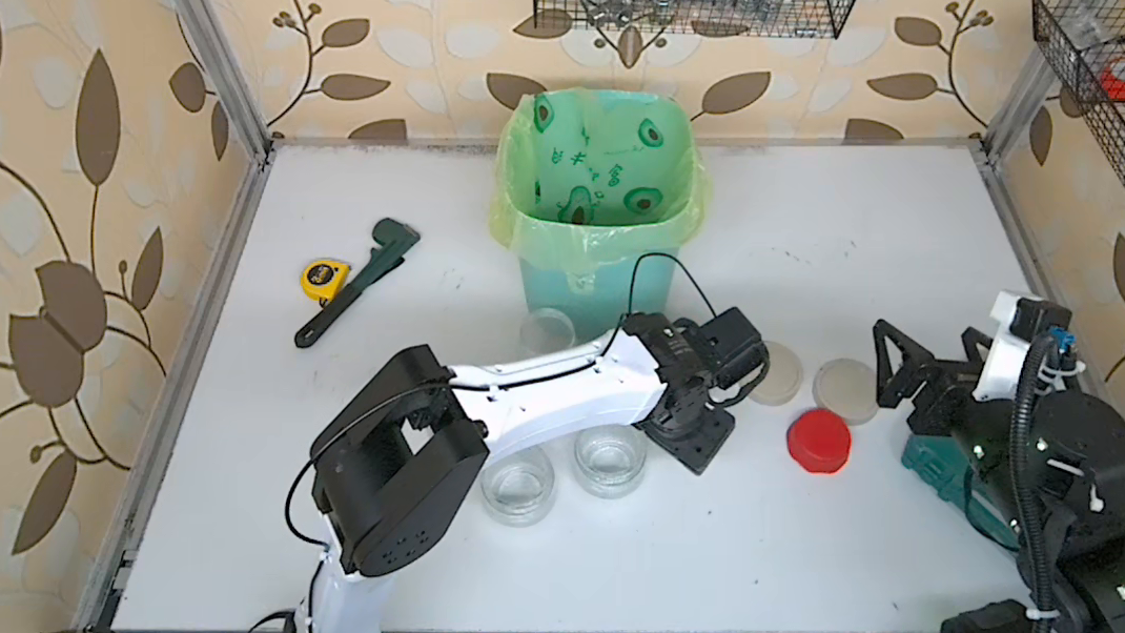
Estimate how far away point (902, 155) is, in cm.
122.0
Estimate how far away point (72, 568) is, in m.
0.836
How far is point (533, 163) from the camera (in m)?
0.932
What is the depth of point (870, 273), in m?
1.080
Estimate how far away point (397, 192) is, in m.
1.218
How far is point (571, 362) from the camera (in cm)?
57.2
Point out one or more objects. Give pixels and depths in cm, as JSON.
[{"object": "red jar lid", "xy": [819, 440], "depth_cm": 90.0}, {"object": "yellow tape measure", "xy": [321, 279], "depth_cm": 103.6}, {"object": "red object in basket", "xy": [1117, 89], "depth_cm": 82.2}]
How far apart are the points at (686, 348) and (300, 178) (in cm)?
80.3
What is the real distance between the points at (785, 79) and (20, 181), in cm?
96.4
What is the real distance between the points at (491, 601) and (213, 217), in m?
0.703
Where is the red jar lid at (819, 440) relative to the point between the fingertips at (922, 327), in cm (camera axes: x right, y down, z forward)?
-4.2, 15.5, 17.6
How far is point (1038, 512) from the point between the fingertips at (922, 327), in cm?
20.1
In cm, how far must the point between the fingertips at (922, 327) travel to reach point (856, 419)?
23.5
